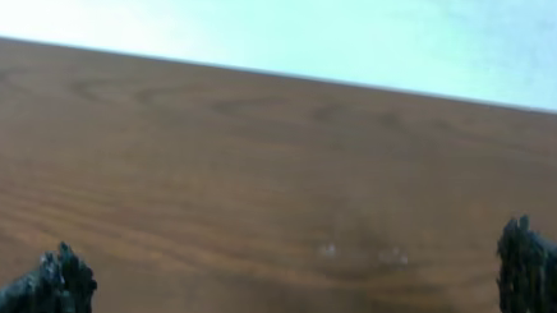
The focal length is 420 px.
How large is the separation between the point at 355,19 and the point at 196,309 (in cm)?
41.8

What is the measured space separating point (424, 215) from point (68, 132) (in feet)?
1.366

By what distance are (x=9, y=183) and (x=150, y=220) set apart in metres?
0.156

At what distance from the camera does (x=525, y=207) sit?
464 mm

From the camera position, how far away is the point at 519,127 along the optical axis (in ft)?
1.912

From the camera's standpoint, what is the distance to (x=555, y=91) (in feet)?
1.952

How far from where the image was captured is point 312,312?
35.3 cm

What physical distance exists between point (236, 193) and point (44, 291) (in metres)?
0.364

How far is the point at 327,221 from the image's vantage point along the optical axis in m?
0.425

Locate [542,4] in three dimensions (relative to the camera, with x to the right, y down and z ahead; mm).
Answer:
(341, -196, 517)

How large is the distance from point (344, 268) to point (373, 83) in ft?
1.080

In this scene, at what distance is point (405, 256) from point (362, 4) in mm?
332

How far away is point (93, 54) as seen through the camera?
2.055ft

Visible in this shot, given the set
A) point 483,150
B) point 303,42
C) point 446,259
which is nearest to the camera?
point 446,259

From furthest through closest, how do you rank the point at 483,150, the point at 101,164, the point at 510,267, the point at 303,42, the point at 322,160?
1. the point at 303,42
2. the point at 483,150
3. the point at 322,160
4. the point at 101,164
5. the point at 510,267

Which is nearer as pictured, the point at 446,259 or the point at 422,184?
the point at 446,259

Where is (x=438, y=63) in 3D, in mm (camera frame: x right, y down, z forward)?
(231, -135, 588)

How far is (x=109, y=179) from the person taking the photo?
17.33 inches

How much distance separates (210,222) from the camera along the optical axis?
41.1 cm

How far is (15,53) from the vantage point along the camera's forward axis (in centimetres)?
61.0

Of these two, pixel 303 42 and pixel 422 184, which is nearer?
pixel 422 184

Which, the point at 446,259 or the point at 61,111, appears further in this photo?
the point at 61,111

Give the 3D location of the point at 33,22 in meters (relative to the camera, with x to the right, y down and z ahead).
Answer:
(-0.375, -0.206, 0.621)
